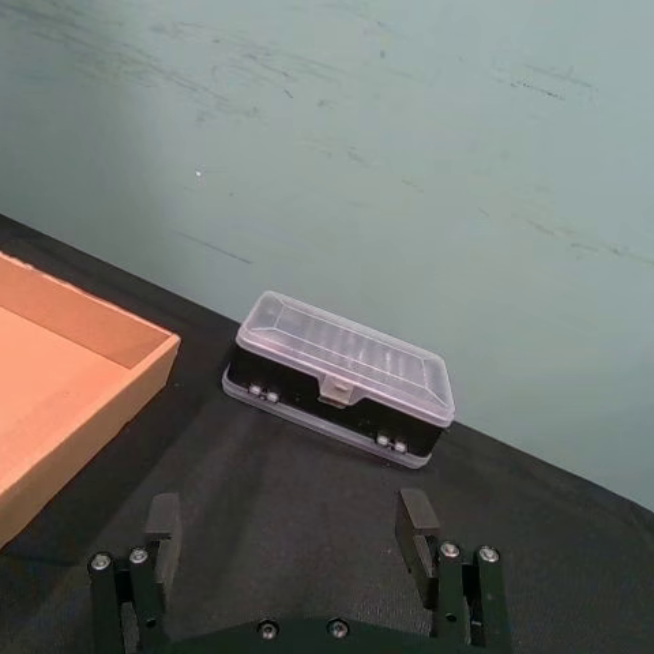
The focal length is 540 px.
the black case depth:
360 millimetres.
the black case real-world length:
154 millimetres.
